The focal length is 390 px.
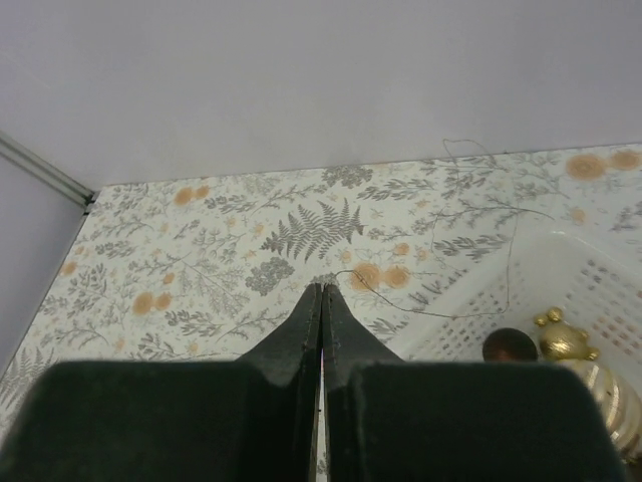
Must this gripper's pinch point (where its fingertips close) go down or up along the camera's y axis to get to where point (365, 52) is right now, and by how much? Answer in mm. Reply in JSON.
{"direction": "up", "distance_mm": 224}

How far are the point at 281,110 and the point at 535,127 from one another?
31.4 centimetres

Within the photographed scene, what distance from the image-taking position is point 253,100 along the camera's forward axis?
51.1cm

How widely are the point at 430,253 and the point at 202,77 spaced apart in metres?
0.359

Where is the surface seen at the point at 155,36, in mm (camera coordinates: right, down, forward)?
(-194, -239, 446)

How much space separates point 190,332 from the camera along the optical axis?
1.818 ft

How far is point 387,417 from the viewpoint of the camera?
3.1 centimetres

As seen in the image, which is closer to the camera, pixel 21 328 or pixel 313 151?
pixel 313 151

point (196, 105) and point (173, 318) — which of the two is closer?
point (196, 105)

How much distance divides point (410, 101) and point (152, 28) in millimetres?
305

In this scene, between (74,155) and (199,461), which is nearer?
(199,461)

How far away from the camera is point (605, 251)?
0.311 meters

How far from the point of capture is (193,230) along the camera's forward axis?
0.651 meters

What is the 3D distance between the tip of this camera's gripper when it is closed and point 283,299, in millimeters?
382

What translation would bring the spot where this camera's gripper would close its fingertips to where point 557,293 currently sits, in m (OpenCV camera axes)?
(0.225, 0.027, 0.226)

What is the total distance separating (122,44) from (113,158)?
29.0cm

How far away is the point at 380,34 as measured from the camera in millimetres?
394

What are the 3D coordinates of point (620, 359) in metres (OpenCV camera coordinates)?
(0.269, 0.104, 0.353)

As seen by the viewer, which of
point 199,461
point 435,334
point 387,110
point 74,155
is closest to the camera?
point 199,461

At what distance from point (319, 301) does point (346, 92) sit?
0.401 m

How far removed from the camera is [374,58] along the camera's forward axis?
42.0 centimetres

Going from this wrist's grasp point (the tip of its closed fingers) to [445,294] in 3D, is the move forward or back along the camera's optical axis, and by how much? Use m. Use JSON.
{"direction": "forward", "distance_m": 0.192}

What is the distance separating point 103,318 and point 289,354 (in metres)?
0.657

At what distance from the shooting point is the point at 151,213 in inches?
28.09

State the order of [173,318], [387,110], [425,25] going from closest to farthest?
1. [425,25]
2. [387,110]
3. [173,318]

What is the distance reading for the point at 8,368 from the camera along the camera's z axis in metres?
0.661

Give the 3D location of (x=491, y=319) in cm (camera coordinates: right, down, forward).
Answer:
(16.0, 7.2, 37.7)
